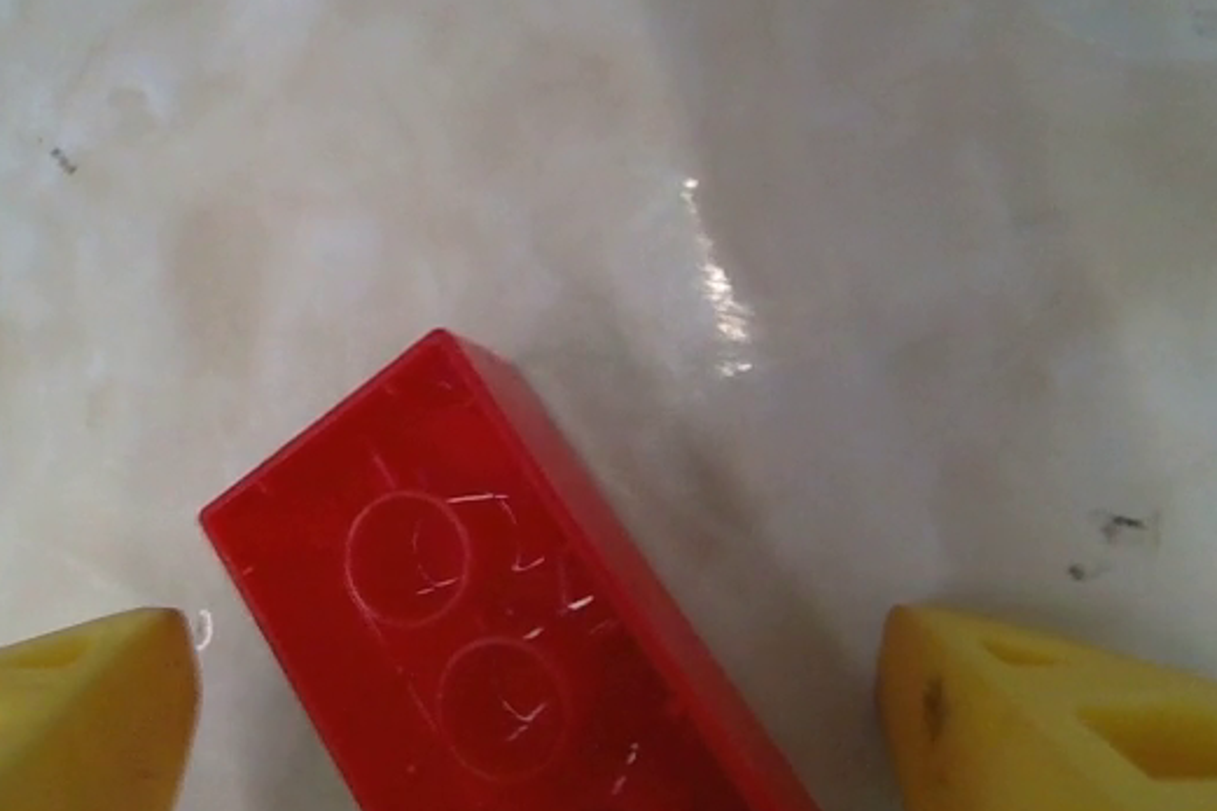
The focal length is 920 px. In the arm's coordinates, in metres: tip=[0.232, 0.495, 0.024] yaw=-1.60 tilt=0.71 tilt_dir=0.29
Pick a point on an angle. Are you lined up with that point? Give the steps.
Angle: pixel (508, 650)
Spot straight below the gripper: (536, 656)
Gap right in the picture ~ 0.001 m
Gap up in the picture ~ 0.002 m
Picture right, in the arm's axes = (cos(yaw), sin(yaw)) = (cos(-1.60), sin(-1.60)) = (-0.029, -1.000)
Picture up, in the arm's axes = (-sin(yaw), cos(yaw)) = (1.000, -0.029)
Move = gap right * picture right + gap up * picture up = 0.001 * (-0.029, -1.000) + 0.002 * (1.000, -0.029) = (0.002, -0.001) m
New position = tip + move = (0.232, 0.495) + (0.002, -0.001) = (0.234, 0.494) m
Distance to move = sqrt(0.002**2 + (-0.001)**2) = 0.002 m
Lined up (within 0.02 m)? 0.002 < 0.02, so yes
